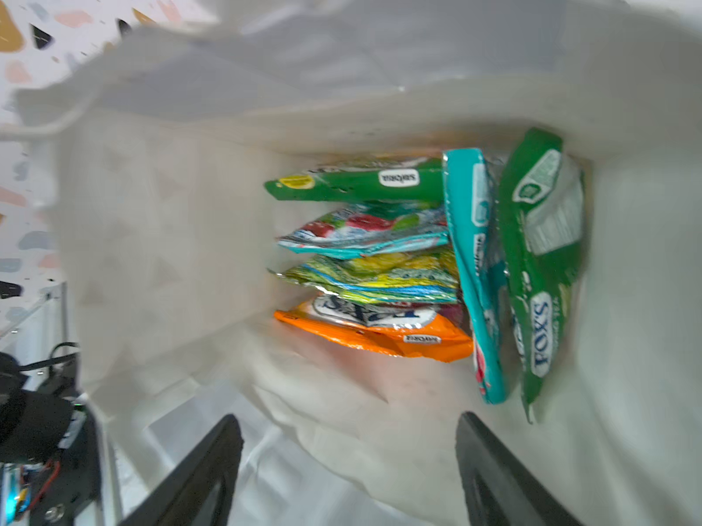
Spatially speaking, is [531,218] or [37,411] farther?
[37,411]

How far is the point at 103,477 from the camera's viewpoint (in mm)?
306

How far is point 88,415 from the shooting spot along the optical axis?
0.351 m

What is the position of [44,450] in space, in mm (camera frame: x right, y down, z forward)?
(-327, 187, 312)

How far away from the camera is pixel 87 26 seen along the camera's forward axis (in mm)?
427

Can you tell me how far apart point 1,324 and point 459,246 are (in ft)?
2.516

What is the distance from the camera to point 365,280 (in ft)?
0.677

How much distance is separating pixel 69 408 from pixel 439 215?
45.2cm

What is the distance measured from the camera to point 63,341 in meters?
0.446

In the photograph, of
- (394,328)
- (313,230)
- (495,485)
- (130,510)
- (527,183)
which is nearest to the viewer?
(495,485)

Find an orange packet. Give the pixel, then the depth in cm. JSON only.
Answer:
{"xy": [372, 332], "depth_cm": 20.4}

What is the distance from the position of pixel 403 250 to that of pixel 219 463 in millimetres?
153

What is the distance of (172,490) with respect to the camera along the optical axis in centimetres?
6.4

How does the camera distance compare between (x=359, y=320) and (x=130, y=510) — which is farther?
(x=130, y=510)

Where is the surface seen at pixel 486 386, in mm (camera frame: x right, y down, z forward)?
(82, 71, 180)

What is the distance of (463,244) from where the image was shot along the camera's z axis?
157mm

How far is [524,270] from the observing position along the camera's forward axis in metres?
0.151

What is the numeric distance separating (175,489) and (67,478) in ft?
1.300
